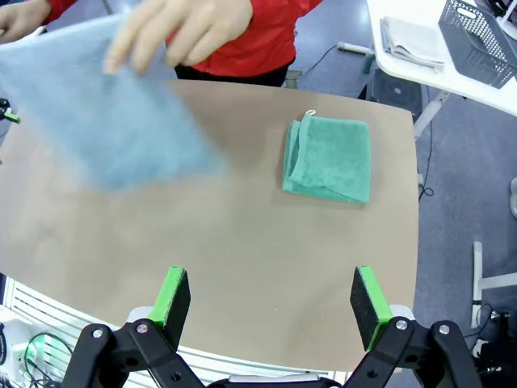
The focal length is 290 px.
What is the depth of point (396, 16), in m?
0.78
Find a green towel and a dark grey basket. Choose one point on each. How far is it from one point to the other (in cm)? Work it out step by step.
Green towel: pixel (329, 158), depth ≈ 56.7 cm
Dark grey basket: pixel (477, 32), depth ≈ 75.1 cm
Difference across the image ≈ 89.2 cm
Depth difference = 75.1 - 56.7 = 18.4 cm
Total distance = √(difference across the image² + depth difference²) = √(89.2² + 18.4²) = 91.1 cm
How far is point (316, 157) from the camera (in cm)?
56.4
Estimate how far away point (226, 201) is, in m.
0.58
